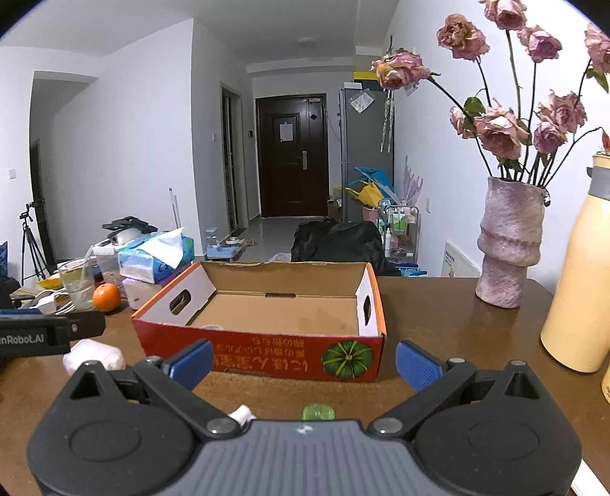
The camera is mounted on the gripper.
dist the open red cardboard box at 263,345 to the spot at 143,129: 3.08 m
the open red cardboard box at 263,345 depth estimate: 0.31 m
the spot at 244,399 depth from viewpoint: 0.30 m
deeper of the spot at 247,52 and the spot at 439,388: the spot at 247,52
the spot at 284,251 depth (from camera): 3.18 m
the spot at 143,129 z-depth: 2.34 m
